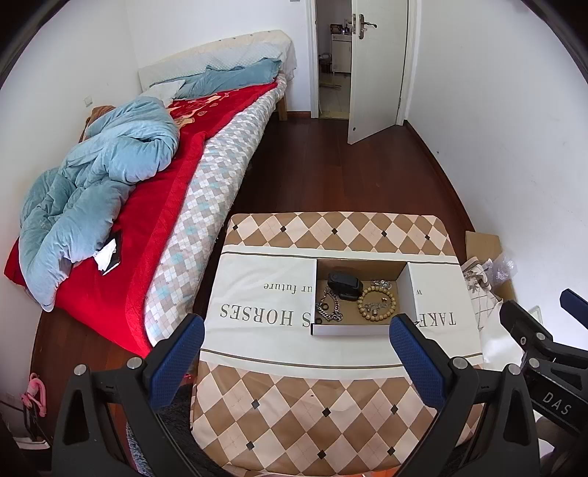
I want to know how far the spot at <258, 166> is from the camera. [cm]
~147.2 centimetres

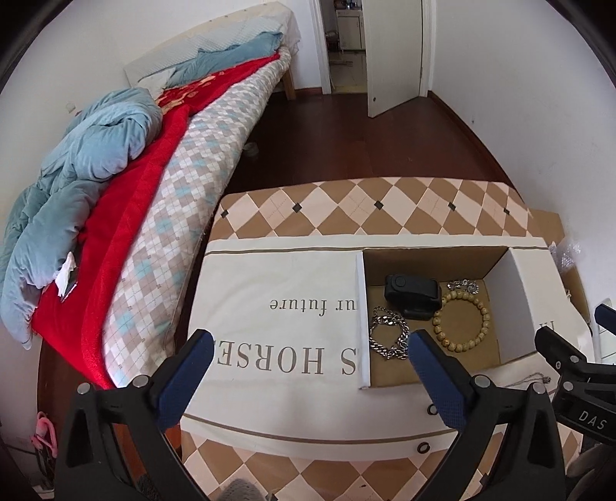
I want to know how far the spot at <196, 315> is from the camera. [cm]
~27.7 centimetres

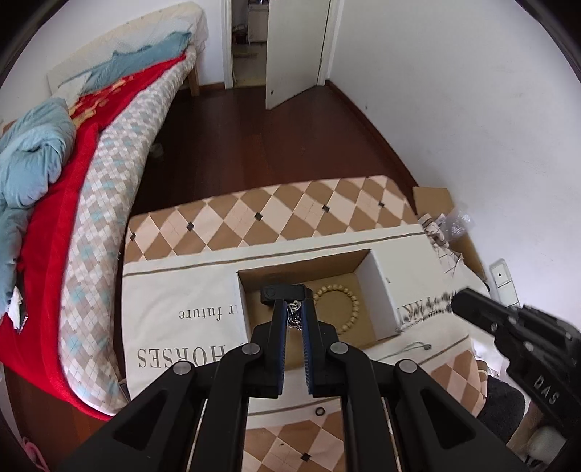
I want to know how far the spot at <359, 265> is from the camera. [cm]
~32.0 centimetres

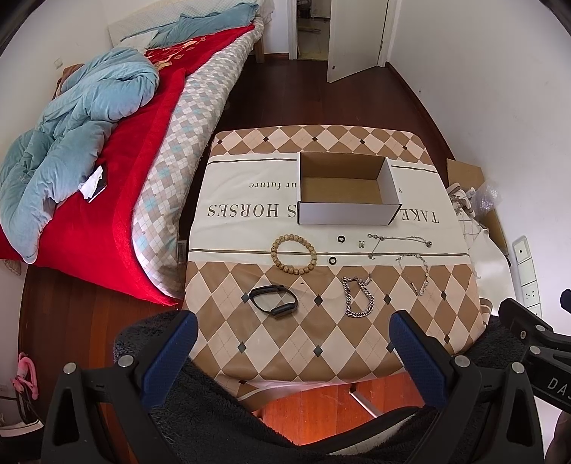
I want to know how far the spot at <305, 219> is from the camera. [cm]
~41.3 centimetres

